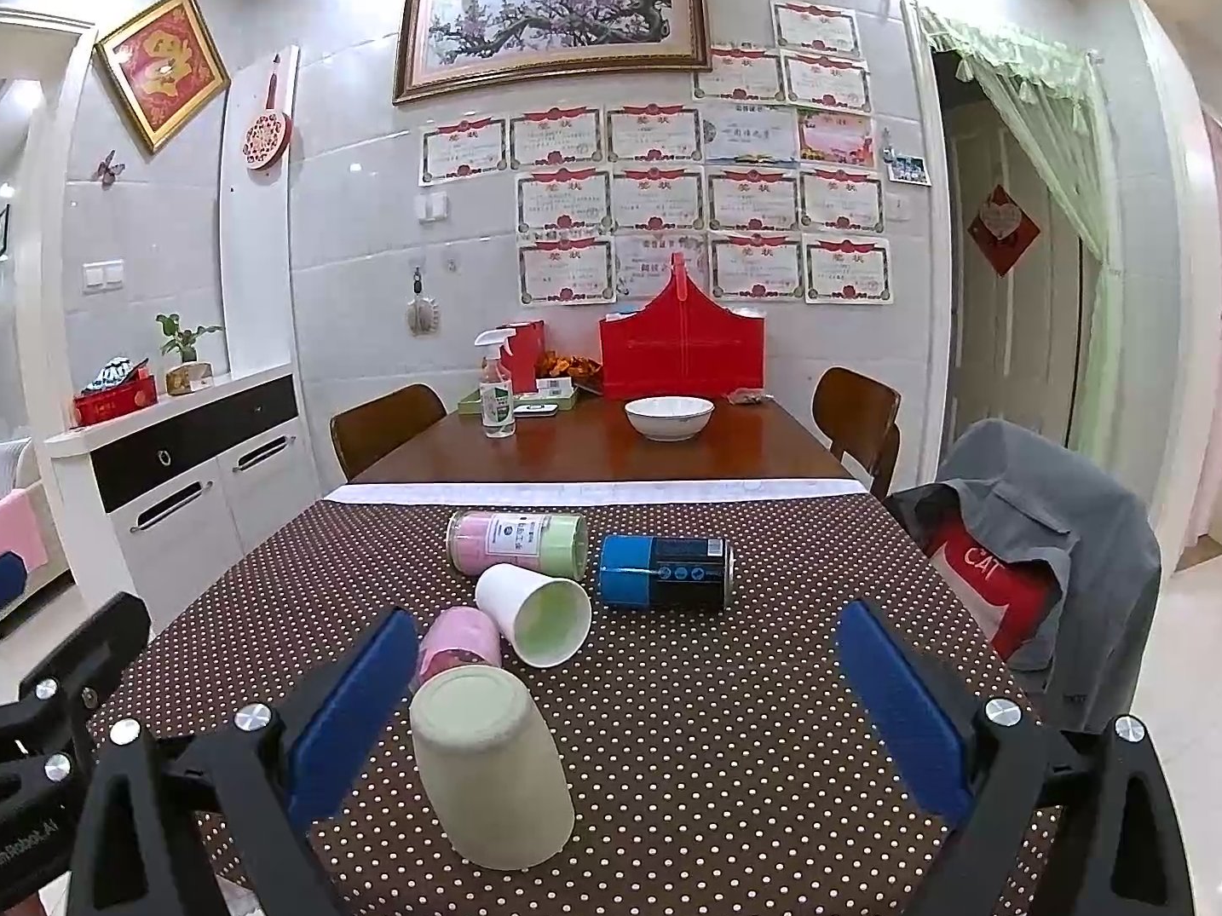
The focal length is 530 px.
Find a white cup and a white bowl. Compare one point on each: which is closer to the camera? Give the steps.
White cup: pixel (489, 767), depth ~ 19.9 cm
White bowl: pixel (659, 417), depth ~ 94.0 cm
Depths: 19.9 < 94.0
Answer: white cup
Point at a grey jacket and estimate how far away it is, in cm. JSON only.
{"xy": [1034, 502], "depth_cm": 59.4}
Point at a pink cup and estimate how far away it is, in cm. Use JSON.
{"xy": [461, 636], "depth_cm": 34.4}
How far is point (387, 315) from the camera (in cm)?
149.4
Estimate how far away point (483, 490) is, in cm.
76.3
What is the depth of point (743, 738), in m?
0.31
